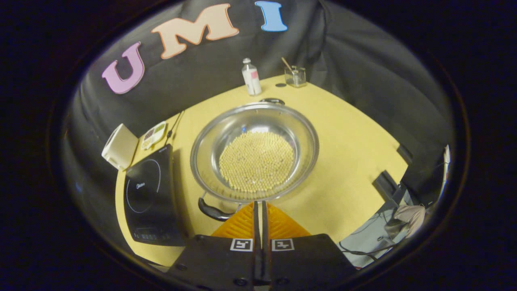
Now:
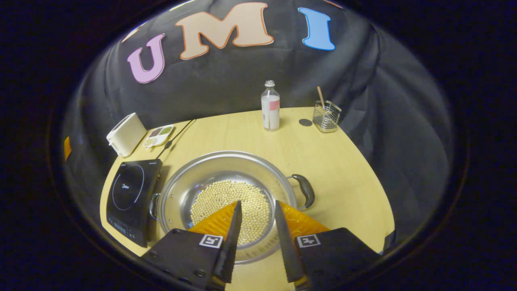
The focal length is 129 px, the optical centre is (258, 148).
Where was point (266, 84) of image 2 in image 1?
[244, 61]
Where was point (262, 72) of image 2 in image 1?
[234, 57]
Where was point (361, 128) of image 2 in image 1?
[327, 82]
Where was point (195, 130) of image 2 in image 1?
[189, 116]
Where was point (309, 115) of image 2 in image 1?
[281, 80]
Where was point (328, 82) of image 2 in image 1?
[289, 53]
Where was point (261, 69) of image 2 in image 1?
[232, 55]
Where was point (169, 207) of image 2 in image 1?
[200, 170]
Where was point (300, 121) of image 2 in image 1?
[276, 85]
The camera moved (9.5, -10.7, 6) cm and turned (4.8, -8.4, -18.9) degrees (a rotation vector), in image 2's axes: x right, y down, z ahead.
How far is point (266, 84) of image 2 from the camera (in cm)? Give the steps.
In image 1: (244, 61)
Lens distortion: too large to triangulate
Depth ≈ 34.4 cm
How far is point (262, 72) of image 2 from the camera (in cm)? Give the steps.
In image 1: (234, 57)
Lens distortion: too large to triangulate
Depth ≈ 42.4 cm
